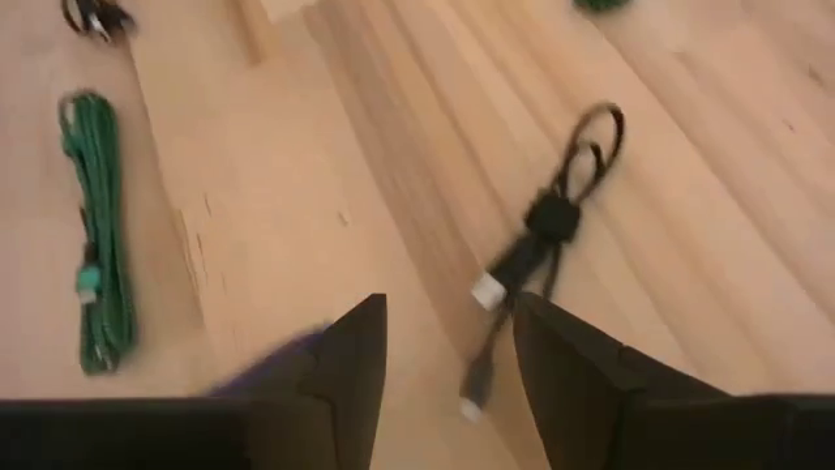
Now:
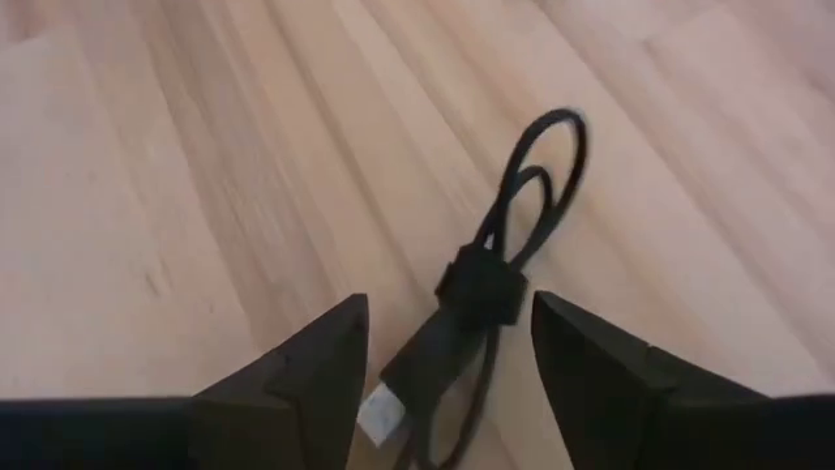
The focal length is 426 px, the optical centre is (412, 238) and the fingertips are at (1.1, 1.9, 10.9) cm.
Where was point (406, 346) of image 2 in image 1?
[498, 256]
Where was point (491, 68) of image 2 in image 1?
[560, 73]
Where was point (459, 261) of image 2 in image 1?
[538, 205]
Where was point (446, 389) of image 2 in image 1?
[528, 275]
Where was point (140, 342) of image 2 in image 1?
[338, 253]
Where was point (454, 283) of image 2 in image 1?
[534, 221]
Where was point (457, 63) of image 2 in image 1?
[536, 71]
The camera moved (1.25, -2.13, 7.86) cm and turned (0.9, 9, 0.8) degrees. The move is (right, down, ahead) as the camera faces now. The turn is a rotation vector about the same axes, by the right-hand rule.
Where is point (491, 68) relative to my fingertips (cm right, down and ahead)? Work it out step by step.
Match in image 1: (560, 73)
Lens distortion: small
With the camera's turn undone = (560, 73) rotated by (-0.9, -9, -0.8) degrees = (486, 86)
Parallax in y = 86 - 68 = 18 px
Pixels from centre = 86 - 238 = -152 px
Depth = (focal length * move down - pixels from centre * move ahead) / parallax = (426 * (-2.13) - (-152) * 7.86) / 18 = (-907.38 - (-1194.72)) / 18 = 287.34 / 18 = 16.0 cm
Right of the camera = (x - centre x) * depth / focal length = (491 - 412) * 16.0 / 426 = 3.0 cm
Down from the camera = (y - centre y) * depth / focal length = (68 - 238) * 16.0 / 426 = -6.4 cm
From the fingertips = (right, down, depth) - fingertips = (3.0, -6.4, 16.0) - (1.1, 1.9, 10.9) = (1.9, -8.3, 5.1) cm
Between the fingers? no
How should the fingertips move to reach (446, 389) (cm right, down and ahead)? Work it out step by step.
Match in image 1: (528, 275)
Lens distortion: small
With the camera's turn undone = (528, 275) rotated by (-0.9, -9, -0.8) degrees = (459, 279)
Parallax in y = 279 - 389 = -110 px
Pixels from centre = 279 - 238 = 41 px
Depth = (focal length * move down - pixels from centre * move ahead) / parallax = (426 * (-2.13) - 41 * 7.86) / (-110) = (-907.38 - 322.26) / (-110) = -1229.64 / (-110) = 11.2 cm
Right of the camera = (x - centre x) * depth / focal length = (446 - 412) * 11.2 / 426 = 0.9 cm
Down from the camera = (y - centre y) * depth / focal length = (389 - 238) * 11.2 / 426 = 4.0 cm
From the fingertips = (right, down, depth) - fingertips = (0.9, 4.0, 11.2) - (1.1, 1.9, 10.9) = (-0.2, 2.1, 0.3) cm
Between the fingers? no
